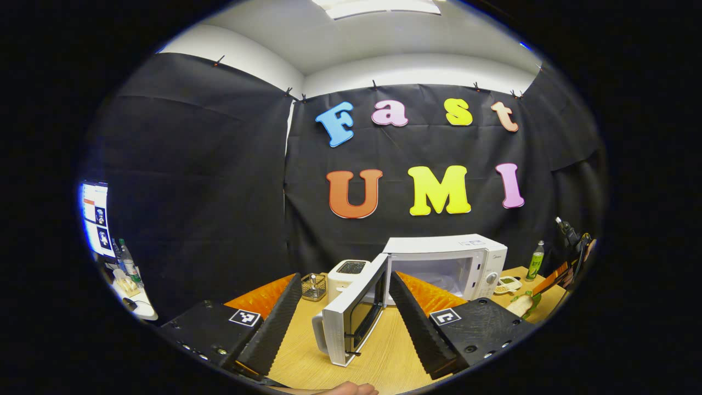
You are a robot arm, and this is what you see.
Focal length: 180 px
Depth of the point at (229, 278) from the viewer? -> 61.7 cm
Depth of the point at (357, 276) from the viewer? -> 45.3 cm
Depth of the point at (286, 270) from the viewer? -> 89.6 cm
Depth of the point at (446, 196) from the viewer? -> 78.4 cm
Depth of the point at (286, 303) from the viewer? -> 9.8 cm
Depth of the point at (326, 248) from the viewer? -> 89.4 cm
